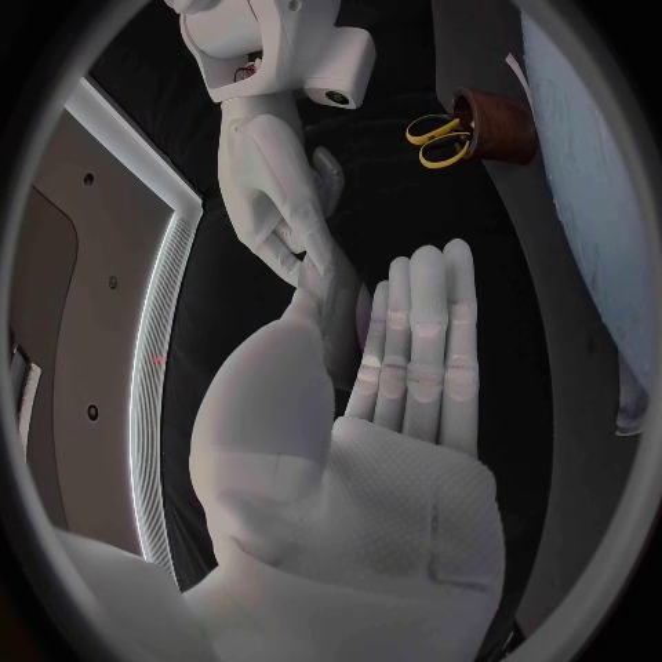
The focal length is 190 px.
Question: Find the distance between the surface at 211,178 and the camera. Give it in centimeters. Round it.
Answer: 104cm.

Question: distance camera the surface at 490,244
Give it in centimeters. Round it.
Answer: 48cm.

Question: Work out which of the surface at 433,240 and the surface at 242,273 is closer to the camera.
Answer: The surface at 433,240 is nearer.

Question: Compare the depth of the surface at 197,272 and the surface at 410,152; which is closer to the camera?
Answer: The surface at 410,152, it seems.

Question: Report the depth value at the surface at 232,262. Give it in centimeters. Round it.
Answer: Depth: 88cm.

